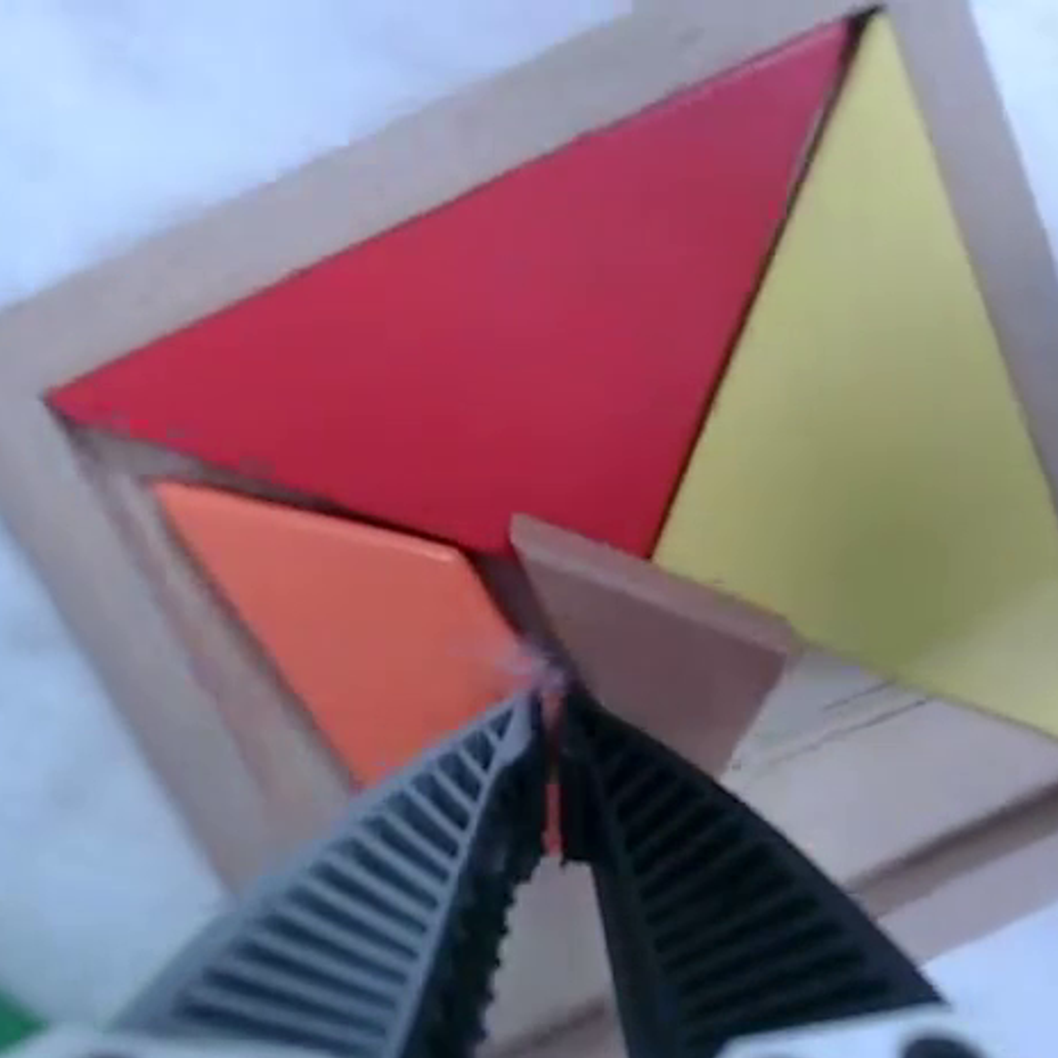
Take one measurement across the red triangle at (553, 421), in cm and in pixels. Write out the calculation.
Real size ≈ 4.2 cm
Edges: (447, 201), (613, 543)
Size in pixels = √((613 − 447)² + (543 − 201)²) = 380 px
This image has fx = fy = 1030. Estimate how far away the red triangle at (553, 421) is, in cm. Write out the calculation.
Distance = focal length × real size ÷ size in pixels = 1030 × 4.2 ÷ 380 = 11.4 cm
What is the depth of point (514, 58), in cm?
11.7
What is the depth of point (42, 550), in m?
0.119
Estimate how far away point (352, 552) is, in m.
0.118
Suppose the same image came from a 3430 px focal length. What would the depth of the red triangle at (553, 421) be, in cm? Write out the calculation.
Distance = focal length × real size ÷ size in pixels = 3430 × 4.2 ÷ 380 = 37.9 cm
